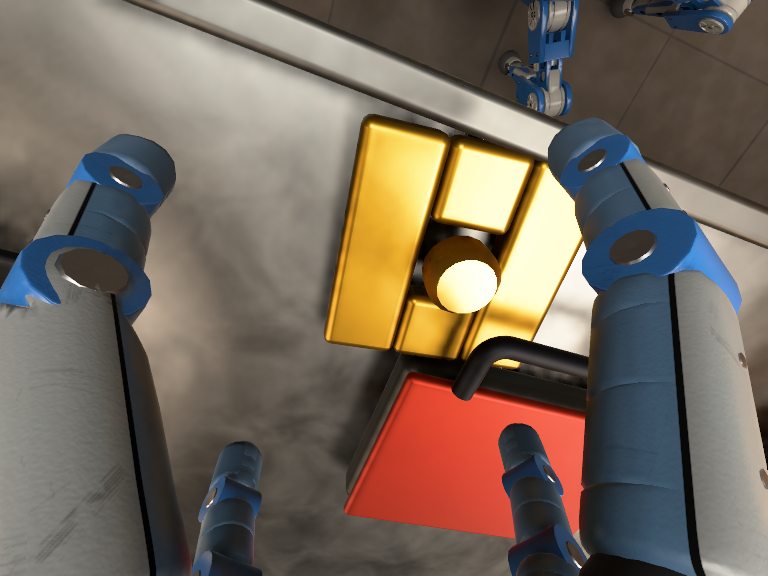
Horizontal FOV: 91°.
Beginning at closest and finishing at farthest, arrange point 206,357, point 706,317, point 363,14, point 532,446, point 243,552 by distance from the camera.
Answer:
point 706,317
point 243,552
point 532,446
point 206,357
point 363,14

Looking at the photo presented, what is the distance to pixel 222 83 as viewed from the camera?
0.161 meters

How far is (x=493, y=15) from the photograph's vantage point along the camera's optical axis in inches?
31.59

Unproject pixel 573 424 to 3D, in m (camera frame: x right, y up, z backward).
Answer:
(0.114, -0.082, -0.227)

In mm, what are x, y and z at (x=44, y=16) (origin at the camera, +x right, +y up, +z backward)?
(-132, 106, -147)

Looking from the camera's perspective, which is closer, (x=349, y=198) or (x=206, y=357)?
(x=349, y=198)

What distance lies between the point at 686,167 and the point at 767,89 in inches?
8.75

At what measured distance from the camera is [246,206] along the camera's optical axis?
18.7cm

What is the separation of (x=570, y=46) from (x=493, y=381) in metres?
0.649

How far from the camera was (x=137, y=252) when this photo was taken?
72mm

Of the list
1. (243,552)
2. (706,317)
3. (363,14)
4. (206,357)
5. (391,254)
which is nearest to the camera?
(706,317)

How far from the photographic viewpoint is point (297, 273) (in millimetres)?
207

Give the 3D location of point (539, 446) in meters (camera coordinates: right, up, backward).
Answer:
(0.064, -0.065, -0.155)

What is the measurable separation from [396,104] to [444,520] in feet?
0.879

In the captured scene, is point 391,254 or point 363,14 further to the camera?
point 363,14

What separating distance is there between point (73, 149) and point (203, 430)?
185mm

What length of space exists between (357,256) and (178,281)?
0.101m

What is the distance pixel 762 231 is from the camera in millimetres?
190

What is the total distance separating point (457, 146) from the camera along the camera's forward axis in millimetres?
163

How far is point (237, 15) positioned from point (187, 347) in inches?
6.84

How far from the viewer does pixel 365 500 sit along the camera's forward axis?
0.251 meters

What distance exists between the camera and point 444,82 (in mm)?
150
